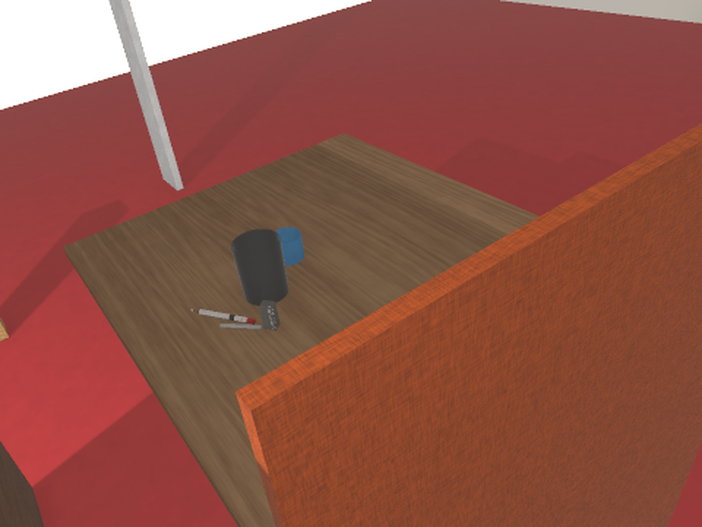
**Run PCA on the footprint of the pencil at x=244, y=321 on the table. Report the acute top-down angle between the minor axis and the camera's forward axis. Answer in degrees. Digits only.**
19

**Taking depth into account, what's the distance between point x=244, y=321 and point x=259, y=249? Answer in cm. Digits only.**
15

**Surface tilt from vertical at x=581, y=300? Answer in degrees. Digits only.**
0

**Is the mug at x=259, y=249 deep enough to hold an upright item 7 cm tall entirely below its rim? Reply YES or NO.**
YES

